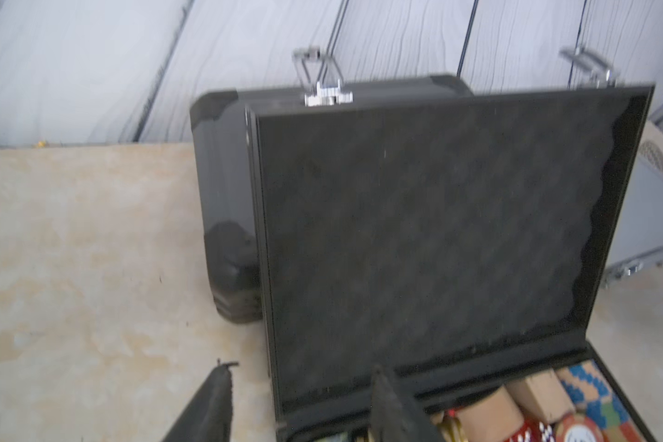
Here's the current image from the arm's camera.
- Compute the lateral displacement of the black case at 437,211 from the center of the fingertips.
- 96 millimetres right
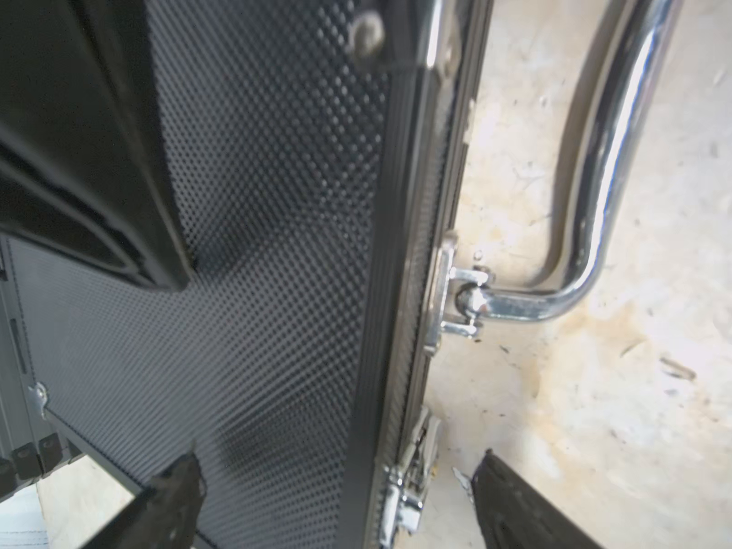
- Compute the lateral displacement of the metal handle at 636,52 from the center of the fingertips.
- 77 millimetres right
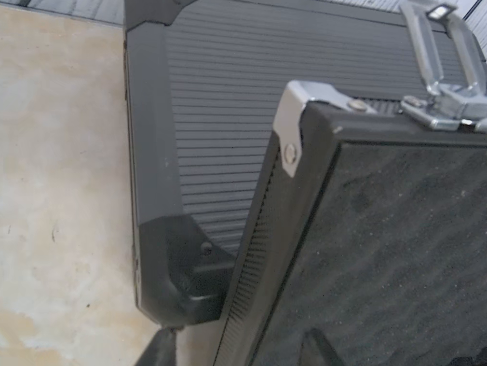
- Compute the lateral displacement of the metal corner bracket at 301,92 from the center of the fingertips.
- 22 millimetres right
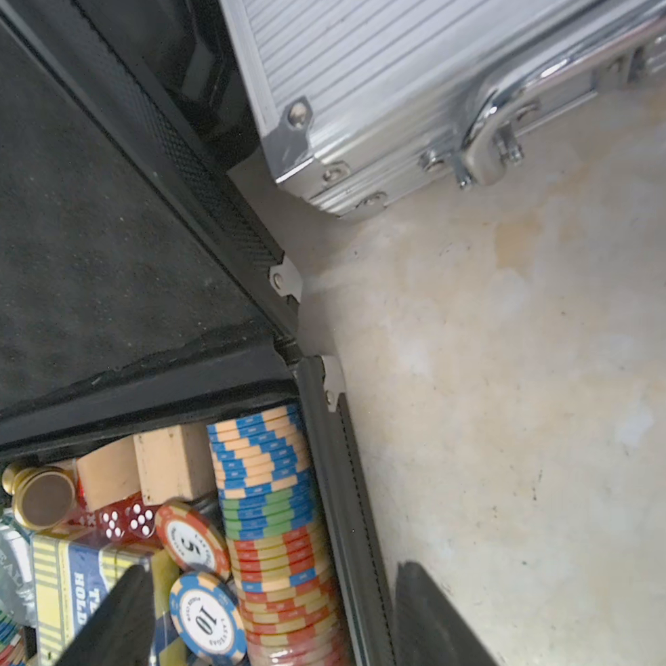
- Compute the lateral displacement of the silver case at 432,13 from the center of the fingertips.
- 38 millimetres right
